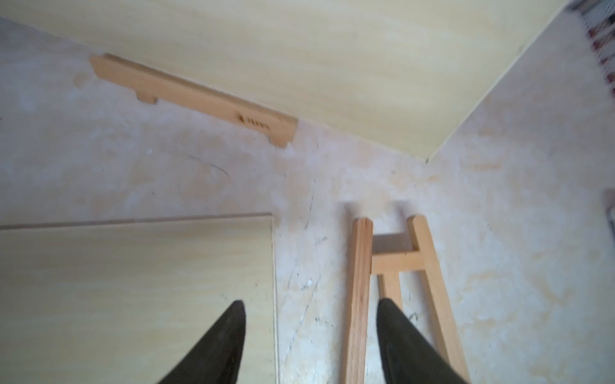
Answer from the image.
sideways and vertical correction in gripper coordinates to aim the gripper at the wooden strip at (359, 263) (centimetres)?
right: 5 / down: 8
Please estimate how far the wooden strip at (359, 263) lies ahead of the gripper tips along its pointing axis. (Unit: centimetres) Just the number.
10
